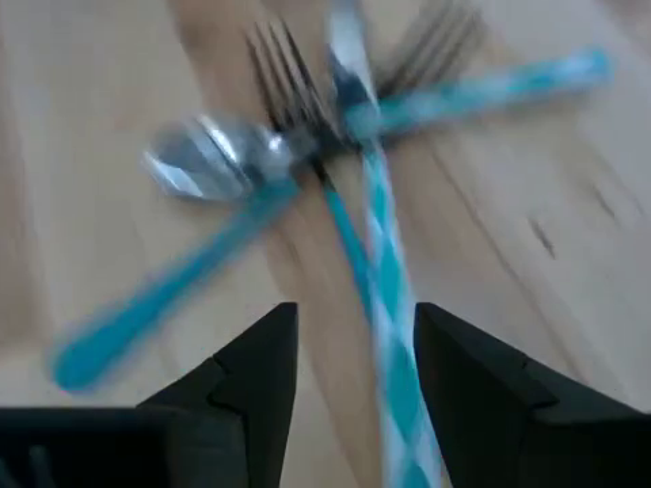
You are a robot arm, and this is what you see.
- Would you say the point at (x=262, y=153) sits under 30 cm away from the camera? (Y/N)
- Y
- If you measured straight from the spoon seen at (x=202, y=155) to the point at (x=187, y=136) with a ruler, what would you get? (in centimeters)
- ~1.3 cm
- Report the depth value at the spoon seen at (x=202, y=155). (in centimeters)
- It's roughly 16.6 cm from the lens.
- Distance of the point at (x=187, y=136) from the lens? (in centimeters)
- Its depth is about 17.1 cm.
